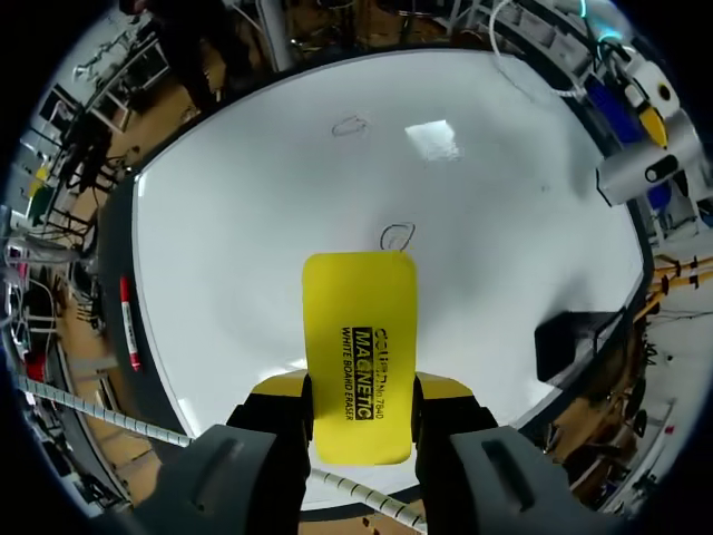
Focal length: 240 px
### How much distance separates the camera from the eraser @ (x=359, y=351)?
88 millimeters.

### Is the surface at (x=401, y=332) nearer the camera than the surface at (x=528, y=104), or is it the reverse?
The surface at (x=401, y=332).

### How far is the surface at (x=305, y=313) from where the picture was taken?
90 millimeters.

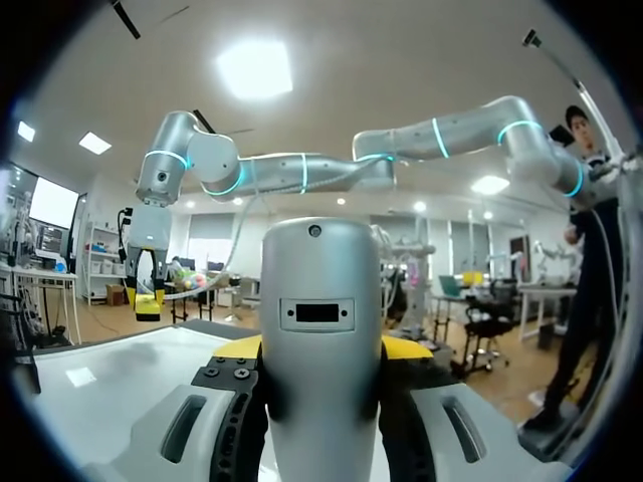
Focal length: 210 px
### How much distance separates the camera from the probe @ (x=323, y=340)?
68 millimeters.

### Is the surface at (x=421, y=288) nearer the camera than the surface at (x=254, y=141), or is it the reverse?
The surface at (x=421, y=288).

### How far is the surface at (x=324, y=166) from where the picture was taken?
455 millimeters.

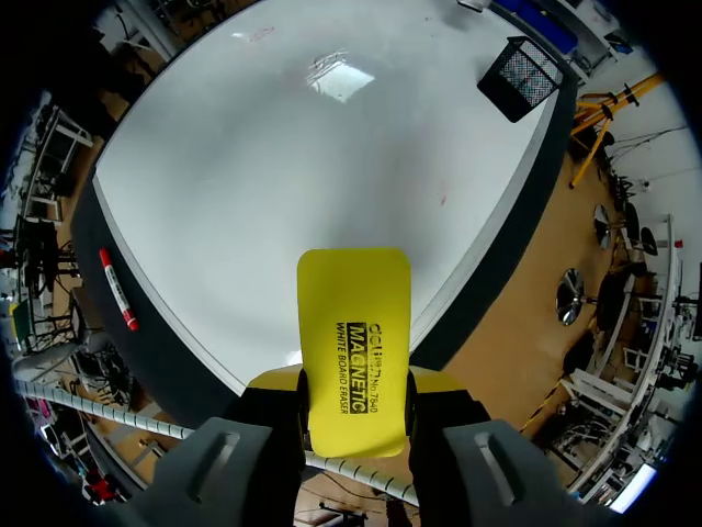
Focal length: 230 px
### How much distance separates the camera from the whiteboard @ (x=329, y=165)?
197 millimeters.

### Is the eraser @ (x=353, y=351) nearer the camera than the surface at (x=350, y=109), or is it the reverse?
The eraser @ (x=353, y=351).

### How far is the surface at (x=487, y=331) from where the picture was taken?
216 millimeters.

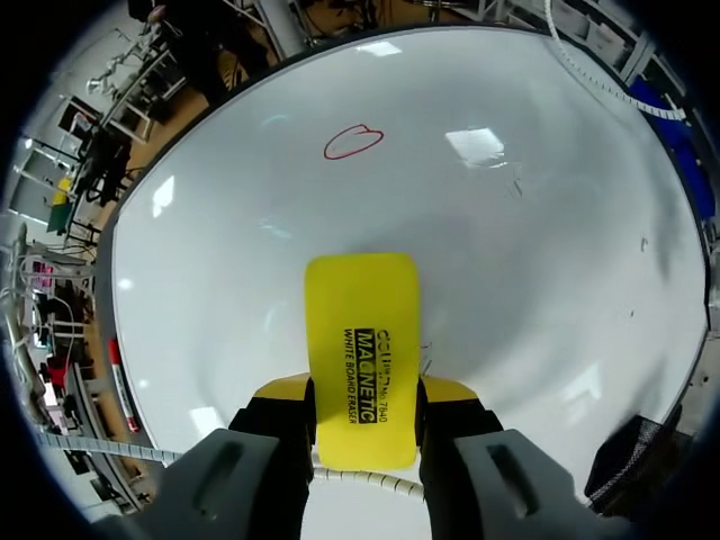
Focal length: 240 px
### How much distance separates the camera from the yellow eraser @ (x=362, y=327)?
90 millimeters.

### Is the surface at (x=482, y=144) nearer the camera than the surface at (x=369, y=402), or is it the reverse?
The surface at (x=369, y=402).

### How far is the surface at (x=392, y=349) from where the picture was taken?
90 millimeters.

